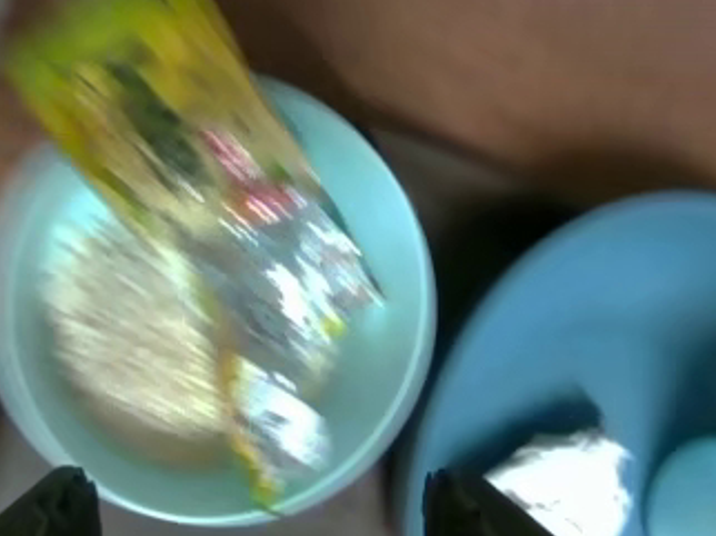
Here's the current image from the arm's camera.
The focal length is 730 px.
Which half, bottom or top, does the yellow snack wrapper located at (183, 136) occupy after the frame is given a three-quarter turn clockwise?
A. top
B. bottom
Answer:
B
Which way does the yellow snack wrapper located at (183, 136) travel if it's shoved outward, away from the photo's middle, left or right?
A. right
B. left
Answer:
B
